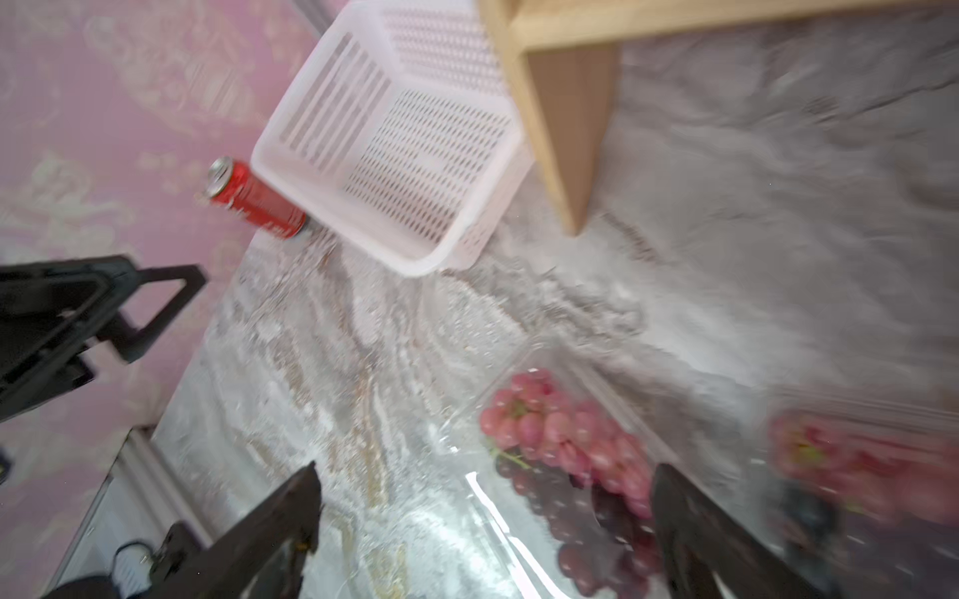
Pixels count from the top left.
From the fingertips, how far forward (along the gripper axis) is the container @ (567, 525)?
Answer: 7.3 centimeters
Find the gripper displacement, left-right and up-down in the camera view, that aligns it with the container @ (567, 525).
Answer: 5.7 centimeters right and 13.8 centimeters down
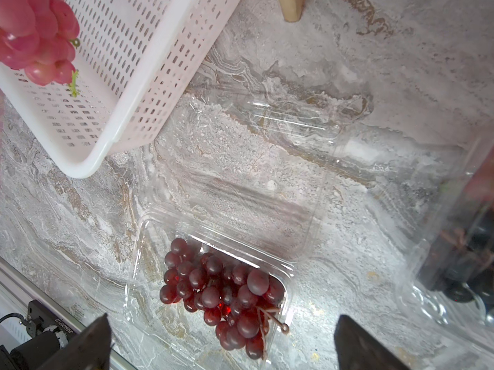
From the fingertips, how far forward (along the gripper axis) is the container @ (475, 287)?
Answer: 5.4 centimeters
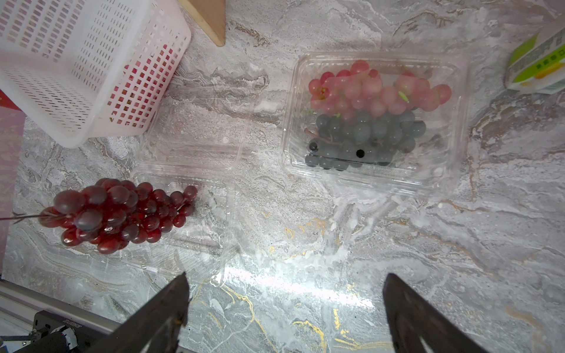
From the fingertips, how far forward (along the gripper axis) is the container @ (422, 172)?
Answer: 15.4 centimeters
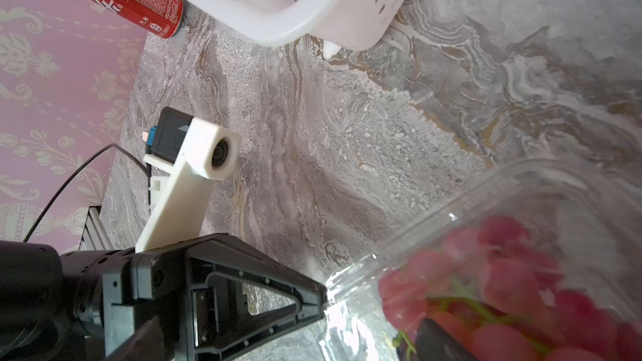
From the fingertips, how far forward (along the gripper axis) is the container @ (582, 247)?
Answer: 3.9 centimeters
